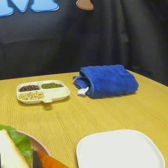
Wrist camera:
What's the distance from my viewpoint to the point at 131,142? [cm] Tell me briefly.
From the viewpoint of this photo, the point at 131,142 is 26.1 centimetres away.
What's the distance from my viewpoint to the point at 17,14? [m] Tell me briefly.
Seen from the camera, the point at 17,14 lies at a depth of 0.625 metres.
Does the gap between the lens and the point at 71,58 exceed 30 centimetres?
yes
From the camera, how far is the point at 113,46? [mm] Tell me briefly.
The point at 113,46 lies at roughly 900 millimetres from the camera.
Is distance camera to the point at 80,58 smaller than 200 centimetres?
yes
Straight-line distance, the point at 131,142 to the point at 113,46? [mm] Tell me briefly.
The 3D distance between the point at 131,142 and the point at 113,46 comes to 747 millimetres.
